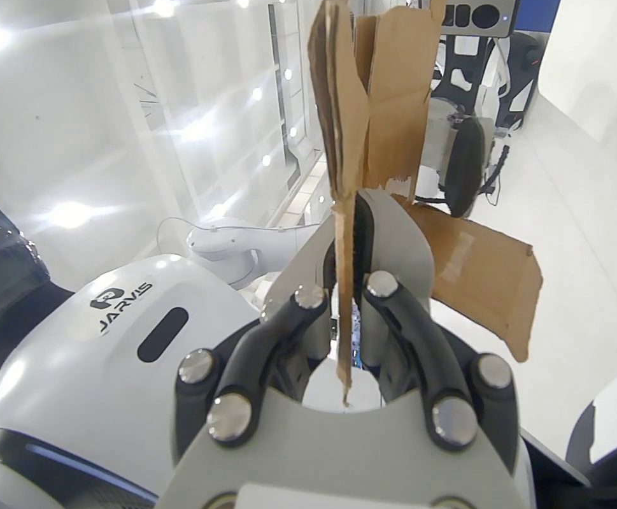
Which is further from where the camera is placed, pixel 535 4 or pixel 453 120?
pixel 535 4

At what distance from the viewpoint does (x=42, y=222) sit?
3.144m

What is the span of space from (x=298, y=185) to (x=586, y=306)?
570.8cm

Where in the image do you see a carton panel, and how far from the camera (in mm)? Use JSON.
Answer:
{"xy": [342, 99], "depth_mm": 80}

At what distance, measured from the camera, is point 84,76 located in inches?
118.53

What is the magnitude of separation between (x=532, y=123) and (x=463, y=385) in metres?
2.648

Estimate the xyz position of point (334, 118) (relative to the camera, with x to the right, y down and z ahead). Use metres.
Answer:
(0.008, -0.038, 0.082)

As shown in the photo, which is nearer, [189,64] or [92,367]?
[92,367]

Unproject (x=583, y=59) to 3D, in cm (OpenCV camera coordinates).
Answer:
(38.9, -27.1, 35.3)

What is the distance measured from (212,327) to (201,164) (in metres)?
4.839

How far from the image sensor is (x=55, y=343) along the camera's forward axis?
1.106ft

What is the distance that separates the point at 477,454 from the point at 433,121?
0.209m

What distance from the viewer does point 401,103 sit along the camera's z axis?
0.125 metres

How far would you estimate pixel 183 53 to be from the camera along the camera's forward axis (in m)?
3.968

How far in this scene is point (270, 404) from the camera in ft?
0.221

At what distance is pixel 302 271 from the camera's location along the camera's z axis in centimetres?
9.7

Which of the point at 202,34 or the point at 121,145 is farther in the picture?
the point at 202,34

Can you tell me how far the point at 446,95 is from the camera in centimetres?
25.3
